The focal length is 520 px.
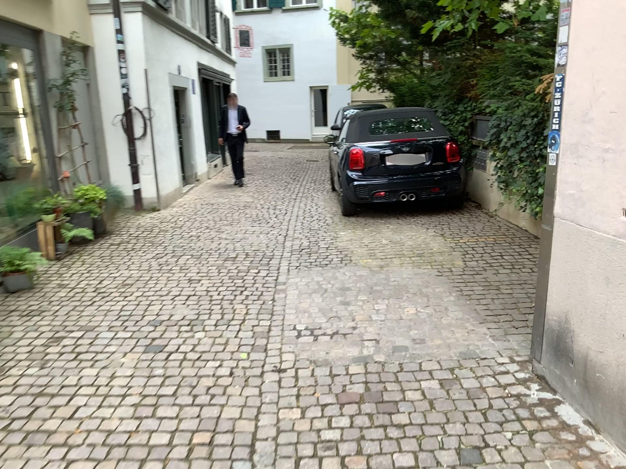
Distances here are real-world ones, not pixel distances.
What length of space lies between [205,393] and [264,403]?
34 cm

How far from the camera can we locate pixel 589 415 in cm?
234

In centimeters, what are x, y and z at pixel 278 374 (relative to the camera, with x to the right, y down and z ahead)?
(-16, 79, 295)

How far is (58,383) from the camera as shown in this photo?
2854 mm

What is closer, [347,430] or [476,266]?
[347,430]

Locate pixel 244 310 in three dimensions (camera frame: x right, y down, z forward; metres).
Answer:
(-0.47, 0.57, 3.89)

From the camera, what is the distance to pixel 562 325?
2.52 metres

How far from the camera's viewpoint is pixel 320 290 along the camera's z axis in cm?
423

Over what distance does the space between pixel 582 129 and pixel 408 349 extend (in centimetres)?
156

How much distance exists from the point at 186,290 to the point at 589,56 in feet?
10.8

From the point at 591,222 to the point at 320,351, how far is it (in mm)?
1677

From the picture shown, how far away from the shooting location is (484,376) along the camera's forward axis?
2789mm

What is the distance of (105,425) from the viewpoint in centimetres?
248

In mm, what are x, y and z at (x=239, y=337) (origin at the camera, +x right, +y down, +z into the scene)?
(-451, 678, 3438)

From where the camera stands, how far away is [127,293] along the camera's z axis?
4273mm

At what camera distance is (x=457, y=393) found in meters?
2.65

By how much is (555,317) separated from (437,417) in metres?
0.77

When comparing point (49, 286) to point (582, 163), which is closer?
point (582, 163)

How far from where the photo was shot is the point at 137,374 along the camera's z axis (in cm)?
298

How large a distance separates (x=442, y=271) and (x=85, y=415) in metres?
3.09
